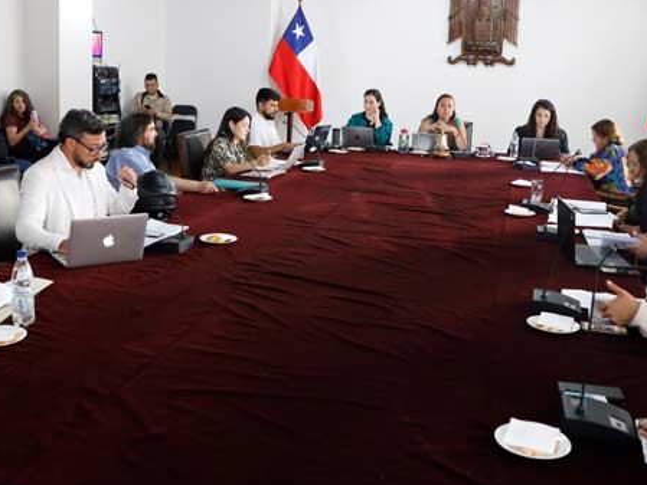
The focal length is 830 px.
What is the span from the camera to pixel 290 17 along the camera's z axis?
921 centimetres

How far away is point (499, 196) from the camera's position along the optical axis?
4.57 metres

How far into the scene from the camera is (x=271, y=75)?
902 centimetres

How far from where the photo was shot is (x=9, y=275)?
8.32 ft

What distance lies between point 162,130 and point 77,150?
528 centimetres

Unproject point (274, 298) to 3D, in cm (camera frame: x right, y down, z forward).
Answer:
(-14, 16, 242)

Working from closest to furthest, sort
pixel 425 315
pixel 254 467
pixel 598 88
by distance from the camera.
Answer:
pixel 254 467
pixel 425 315
pixel 598 88

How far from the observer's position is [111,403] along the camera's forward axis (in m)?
1.65

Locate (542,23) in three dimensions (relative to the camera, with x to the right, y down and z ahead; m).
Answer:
(2.28, -2.28, 8.66)

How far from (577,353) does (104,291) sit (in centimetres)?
131

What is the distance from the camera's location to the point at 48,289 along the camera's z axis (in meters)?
2.38

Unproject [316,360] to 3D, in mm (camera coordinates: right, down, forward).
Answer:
(-17, 277, 1946)

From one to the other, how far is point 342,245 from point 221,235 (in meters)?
0.46

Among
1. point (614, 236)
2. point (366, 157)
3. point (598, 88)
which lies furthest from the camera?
point (598, 88)

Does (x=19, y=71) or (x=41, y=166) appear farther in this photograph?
(x=19, y=71)

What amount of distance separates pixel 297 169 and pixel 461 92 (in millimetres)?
4239

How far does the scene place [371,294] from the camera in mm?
2516

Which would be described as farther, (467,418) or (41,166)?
(41,166)

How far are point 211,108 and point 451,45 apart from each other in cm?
273

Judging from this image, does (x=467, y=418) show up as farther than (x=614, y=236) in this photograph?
No

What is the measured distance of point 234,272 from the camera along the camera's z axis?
2669 mm

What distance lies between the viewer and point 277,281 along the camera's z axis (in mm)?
2604

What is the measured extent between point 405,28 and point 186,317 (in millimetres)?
7346
